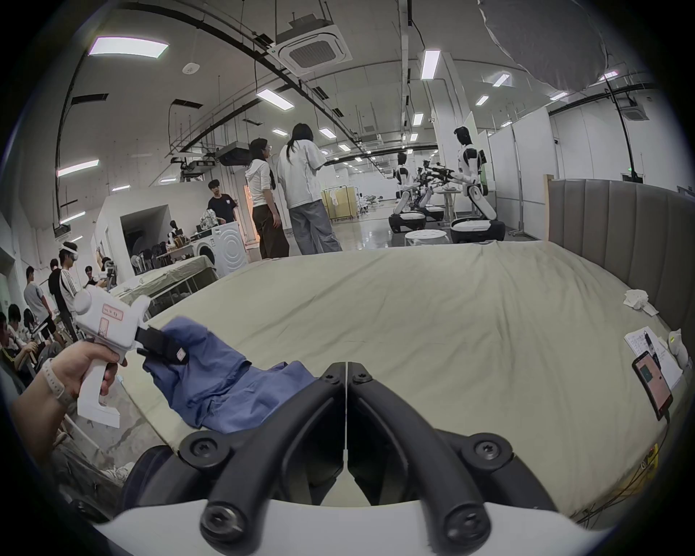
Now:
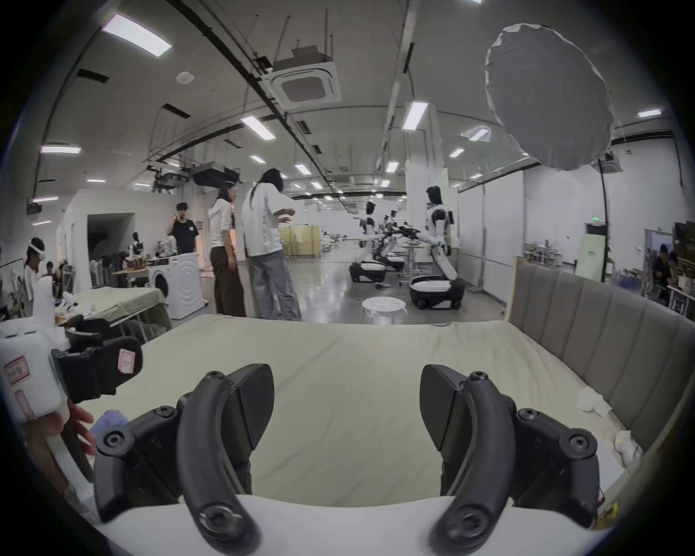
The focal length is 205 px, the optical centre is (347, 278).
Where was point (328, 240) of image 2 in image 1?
[364, 202]
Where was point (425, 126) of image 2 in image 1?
[443, 74]
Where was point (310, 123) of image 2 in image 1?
[326, 88]
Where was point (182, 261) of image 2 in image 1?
[224, 230]
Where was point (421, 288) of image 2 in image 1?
[462, 228]
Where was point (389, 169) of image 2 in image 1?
[415, 123]
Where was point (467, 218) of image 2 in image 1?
[500, 162]
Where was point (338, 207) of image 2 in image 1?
[370, 169]
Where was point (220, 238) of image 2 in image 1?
[261, 197]
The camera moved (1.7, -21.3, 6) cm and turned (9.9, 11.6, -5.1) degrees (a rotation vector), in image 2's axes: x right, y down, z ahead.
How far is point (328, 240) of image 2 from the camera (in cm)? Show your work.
In image 1: (364, 202)
Lens distortion: small
Without the rotation = (364, 202) rotated by (-9.9, -11.6, 5.1) degrees = (327, 240)
Disparity in x = 327 − 328 = -1 px, too small to triangulate
Depth ≈ 759.6 cm
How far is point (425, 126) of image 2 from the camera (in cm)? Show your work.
In image 1: (443, 74)
Lens distortion: too large to triangulate
Depth ≈ 481.1 cm
